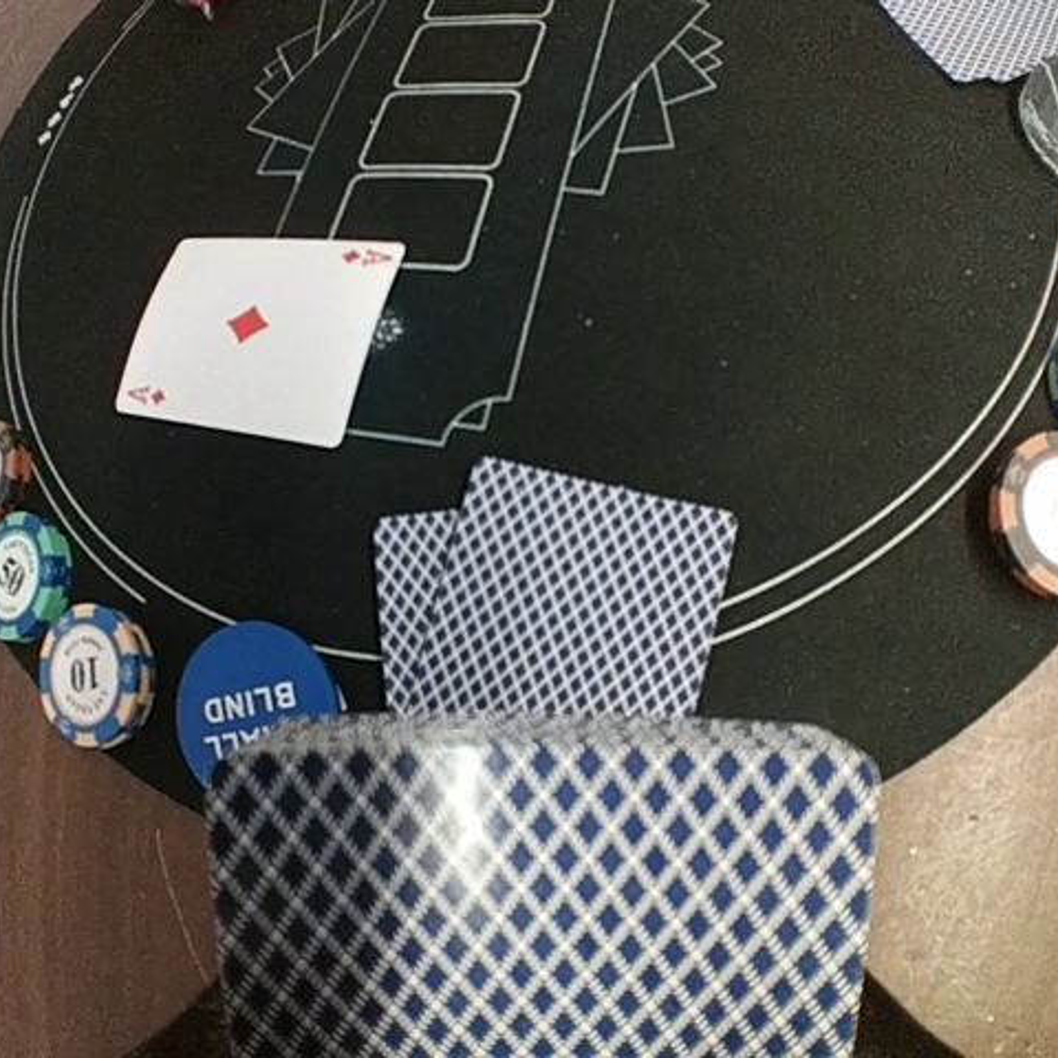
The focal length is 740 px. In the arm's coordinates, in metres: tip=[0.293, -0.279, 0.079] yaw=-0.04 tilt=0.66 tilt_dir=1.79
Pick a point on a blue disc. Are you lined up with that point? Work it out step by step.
Blue disc: at (250, 677)
Going straight down, the gripper lands at: (545, 936)
Error right in the image ≈ -0.087 m
Error up in the image ≈ 0.038 m
Image right, in the arm's axes = (cos(yaw), sin(yaw)) = (cos(-0.04), sin(-0.04)) = (0.999, -0.040)
Image up, in the arm's axes = (-sin(yaw), cos(yaw)) = (0.040, 0.999)
Move = error right × image right + error up × image up = -0.087 × (0.999, -0.040) + 0.038 × (0.040, 0.999) = (-0.085, 0.041) m
Target = tip + move = (0.293, -0.279) + (-0.085, 0.041) = (0.208, -0.238) m
Length of the move = √((-0.085)² + 0.041²) = 0.094 m
Lined up (within 0.02 m)? 0.094 ≥ 0.02, so no
